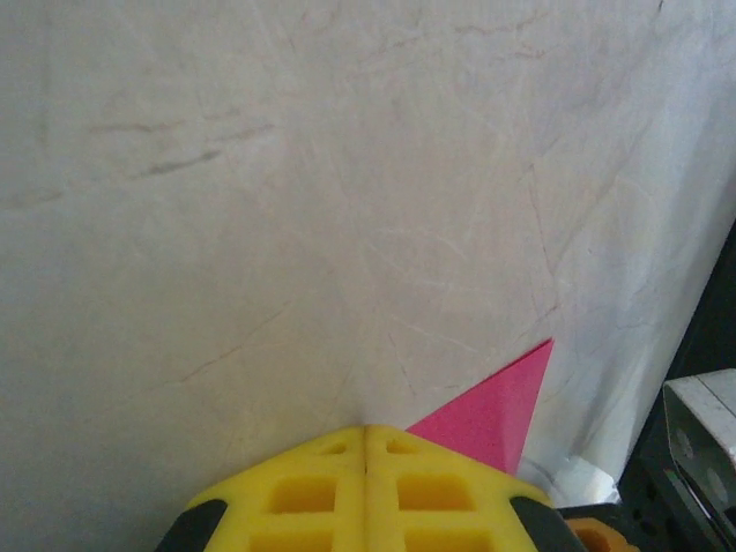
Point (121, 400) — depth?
0.055 metres
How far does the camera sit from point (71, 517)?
0.055 metres
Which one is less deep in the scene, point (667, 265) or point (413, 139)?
point (413, 139)
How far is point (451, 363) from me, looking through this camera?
0.109 metres
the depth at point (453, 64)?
0.075 metres
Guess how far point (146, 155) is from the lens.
0.047 metres
